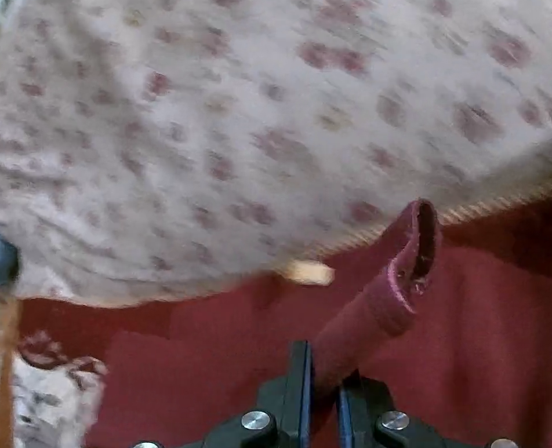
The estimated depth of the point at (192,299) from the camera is 43.5 cm.
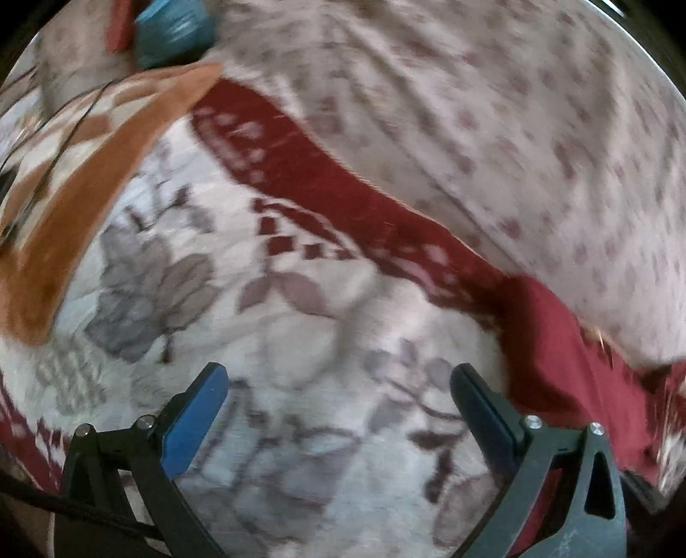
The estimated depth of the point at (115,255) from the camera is 14.9 cm.
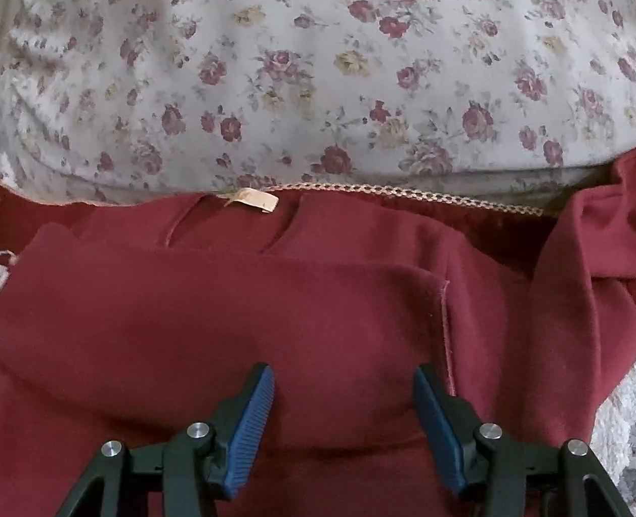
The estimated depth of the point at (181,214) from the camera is 23.4 cm.
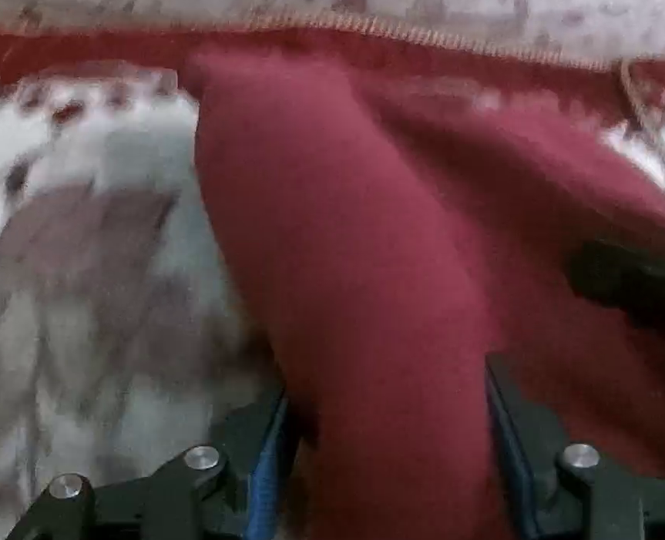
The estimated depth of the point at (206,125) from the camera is 17.4 cm.
